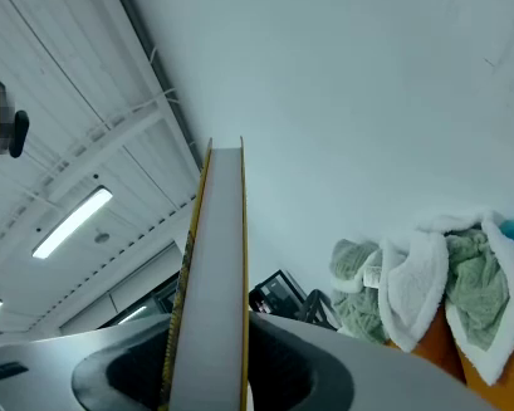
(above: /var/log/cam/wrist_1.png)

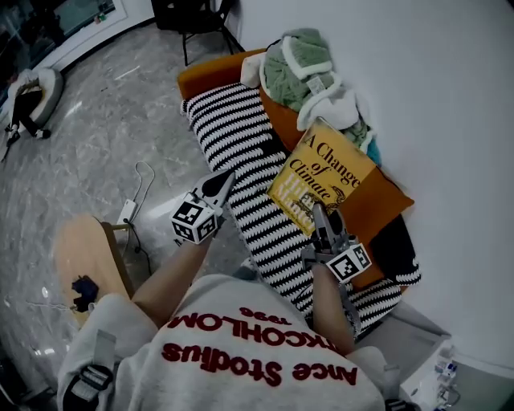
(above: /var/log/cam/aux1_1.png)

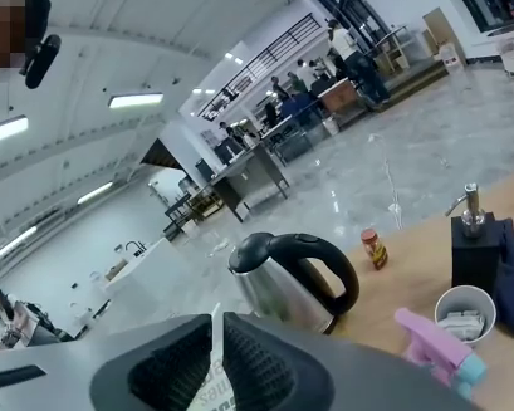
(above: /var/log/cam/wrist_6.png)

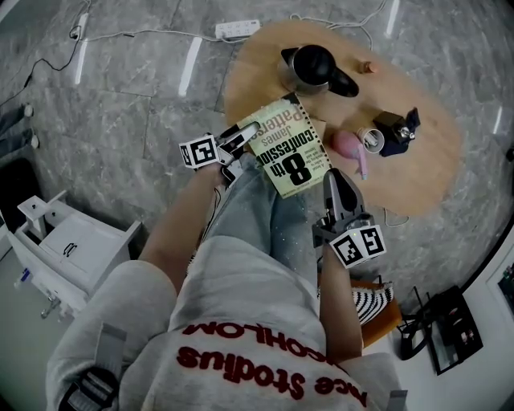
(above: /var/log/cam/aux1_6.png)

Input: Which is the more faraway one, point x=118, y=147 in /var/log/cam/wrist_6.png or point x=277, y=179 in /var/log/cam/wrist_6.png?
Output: Point x=118, y=147 in /var/log/cam/wrist_6.png.
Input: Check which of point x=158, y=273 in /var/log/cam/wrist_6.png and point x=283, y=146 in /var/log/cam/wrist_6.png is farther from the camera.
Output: Point x=283, y=146 in /var/log/cam/wrist_6.png.
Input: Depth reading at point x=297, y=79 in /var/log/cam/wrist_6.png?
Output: Approx. 4.2 metres.
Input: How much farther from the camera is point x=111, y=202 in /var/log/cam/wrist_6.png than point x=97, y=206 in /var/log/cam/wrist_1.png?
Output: 2.8 metres.
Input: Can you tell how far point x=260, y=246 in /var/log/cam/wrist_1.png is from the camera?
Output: Approx. 2.7 metres.
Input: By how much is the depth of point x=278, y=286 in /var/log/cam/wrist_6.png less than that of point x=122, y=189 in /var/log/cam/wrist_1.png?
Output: 1.7 metres.
